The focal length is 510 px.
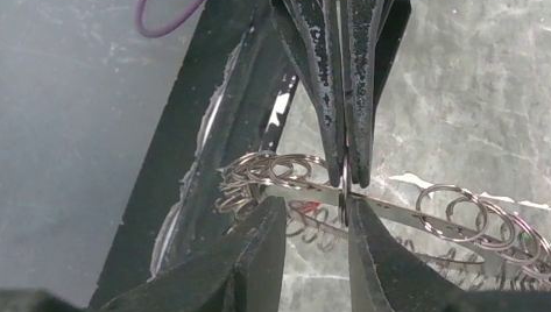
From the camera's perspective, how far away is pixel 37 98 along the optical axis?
0.55 metres

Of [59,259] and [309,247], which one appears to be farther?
[59,259]

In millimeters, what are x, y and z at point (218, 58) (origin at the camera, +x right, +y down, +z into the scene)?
(-52, -90, 474)

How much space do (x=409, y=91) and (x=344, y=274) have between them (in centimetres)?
15.2

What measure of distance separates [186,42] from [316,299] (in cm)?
27.4

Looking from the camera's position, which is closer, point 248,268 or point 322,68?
point 248,268

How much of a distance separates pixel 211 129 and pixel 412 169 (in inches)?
7.07

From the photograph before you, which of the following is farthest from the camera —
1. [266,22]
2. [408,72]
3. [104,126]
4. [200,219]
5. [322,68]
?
[104,126]

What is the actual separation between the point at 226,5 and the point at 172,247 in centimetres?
23.3

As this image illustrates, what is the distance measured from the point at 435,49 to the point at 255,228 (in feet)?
1.08

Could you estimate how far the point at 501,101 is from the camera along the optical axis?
1.193 feet

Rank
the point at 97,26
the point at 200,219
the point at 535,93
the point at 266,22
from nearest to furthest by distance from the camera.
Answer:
the point at 535,93 < the point at 200,219 < the point at 266,22 < the point at 97,26

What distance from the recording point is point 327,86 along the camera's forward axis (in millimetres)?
136

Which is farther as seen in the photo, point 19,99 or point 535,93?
point 19,99

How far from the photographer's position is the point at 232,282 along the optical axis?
86mm

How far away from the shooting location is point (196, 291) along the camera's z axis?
0.08 metres

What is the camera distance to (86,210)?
47.6cm

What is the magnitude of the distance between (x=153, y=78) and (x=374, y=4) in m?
0.40

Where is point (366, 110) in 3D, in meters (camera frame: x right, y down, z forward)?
(0.025, -0.013, 0.137)

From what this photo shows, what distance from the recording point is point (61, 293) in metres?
0.46

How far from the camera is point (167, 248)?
0.43 metres

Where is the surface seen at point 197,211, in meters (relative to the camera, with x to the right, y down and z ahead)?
(-0.063, 0.046, 0.430)

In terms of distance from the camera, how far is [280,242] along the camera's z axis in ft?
0.45
